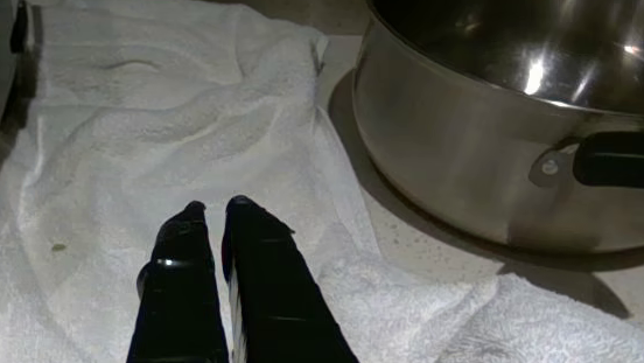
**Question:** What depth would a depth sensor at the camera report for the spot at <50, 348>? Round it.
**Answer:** 36 centimetres.

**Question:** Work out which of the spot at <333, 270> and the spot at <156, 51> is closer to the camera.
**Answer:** The spot at <333, 270>.

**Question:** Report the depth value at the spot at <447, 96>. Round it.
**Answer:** 45 centimetres.

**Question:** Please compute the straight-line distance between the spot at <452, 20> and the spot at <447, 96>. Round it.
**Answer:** 17 centimetres.

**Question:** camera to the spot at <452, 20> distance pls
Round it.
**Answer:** 60 centimetres.

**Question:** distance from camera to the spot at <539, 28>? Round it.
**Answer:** 62 centimetres.

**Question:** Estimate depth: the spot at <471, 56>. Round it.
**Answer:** 60 centimetres.

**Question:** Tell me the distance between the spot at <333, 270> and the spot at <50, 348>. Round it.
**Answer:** 15 centimetres.

